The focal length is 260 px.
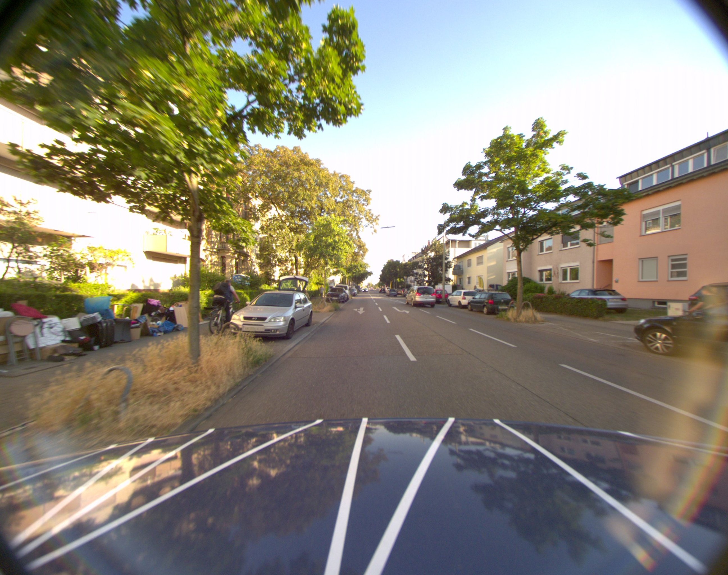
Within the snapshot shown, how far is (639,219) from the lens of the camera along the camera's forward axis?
1727 centimetres

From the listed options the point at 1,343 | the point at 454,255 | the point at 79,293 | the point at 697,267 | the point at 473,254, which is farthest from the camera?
the point at 454,255

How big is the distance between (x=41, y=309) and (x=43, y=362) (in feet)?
4.58

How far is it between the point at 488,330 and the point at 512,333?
818 mm

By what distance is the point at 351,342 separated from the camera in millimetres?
7827

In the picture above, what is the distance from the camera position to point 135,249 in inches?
632

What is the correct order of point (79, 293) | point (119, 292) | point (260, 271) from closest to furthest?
1. point (79, 293)
2. point (119, 292)
3. point (260, 271)

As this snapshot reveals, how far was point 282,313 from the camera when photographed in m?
7.85

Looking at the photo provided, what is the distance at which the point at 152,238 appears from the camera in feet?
54.0

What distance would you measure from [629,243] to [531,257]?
10624 millimetres

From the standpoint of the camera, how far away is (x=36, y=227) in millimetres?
7069

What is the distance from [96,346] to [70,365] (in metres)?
0.74

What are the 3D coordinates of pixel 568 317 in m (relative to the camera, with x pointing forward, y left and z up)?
(14.05, -11.14, -1.46)

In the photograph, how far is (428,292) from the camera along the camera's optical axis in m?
19.5

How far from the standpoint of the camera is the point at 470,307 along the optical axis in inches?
695

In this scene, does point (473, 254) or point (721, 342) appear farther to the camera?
point (473, 254)

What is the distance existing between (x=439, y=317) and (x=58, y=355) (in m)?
13.5

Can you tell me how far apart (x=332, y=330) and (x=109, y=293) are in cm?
795

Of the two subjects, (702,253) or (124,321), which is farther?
(702,253)

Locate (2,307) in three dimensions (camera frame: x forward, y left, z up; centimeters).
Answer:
(490, 697, -33)

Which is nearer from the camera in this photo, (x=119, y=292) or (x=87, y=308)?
(x=87, y=308)

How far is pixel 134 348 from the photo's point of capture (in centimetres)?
666

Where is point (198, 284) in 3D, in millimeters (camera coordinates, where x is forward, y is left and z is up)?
(19045, 12398, 459)
